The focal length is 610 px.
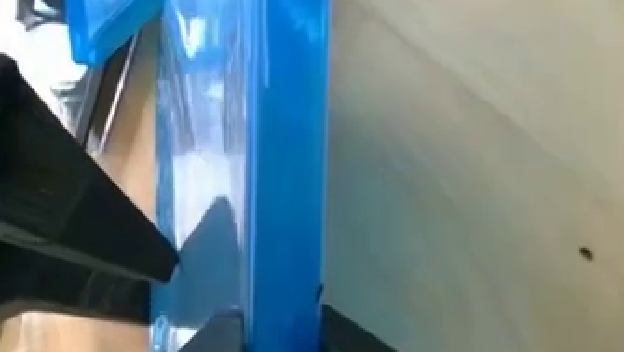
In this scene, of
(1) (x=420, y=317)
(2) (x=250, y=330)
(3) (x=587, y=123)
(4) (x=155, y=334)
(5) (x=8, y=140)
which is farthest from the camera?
(4) (x=155, y=334)

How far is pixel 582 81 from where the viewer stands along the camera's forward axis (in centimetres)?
12.1

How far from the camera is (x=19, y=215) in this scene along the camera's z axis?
16.1 centimetres

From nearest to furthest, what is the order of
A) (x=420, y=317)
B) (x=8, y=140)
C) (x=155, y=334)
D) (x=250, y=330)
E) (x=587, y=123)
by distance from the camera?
(x=250, y=330), (x=587, y=123), (x=420, y=317), (x=8, y=140), (x=155, y=334)

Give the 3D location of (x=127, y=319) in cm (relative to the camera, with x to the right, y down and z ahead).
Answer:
(-6.8, 5.3, 21.2)

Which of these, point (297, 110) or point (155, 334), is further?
point (155, 334)

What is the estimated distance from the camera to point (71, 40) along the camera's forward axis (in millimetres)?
230

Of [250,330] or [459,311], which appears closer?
[250,330]

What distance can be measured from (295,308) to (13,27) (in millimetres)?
369

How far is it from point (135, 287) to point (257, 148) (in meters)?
0.148

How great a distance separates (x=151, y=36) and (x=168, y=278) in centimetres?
10.8

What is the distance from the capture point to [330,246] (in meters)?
0.163

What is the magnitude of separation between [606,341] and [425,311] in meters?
0.038

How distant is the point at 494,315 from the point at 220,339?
6.5 cm

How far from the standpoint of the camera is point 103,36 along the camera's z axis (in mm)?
220

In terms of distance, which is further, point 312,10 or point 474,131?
point 474,131

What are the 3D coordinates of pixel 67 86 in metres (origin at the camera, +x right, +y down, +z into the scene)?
(-0.125, -0.046, 0.299)

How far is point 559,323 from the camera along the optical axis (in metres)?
0.120

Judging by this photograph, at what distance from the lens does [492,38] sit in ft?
0.440

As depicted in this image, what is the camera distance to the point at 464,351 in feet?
0.438

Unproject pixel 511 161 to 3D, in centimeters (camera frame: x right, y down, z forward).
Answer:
(3.9, -0.3, 13.0)

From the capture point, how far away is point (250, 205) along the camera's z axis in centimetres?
8.8
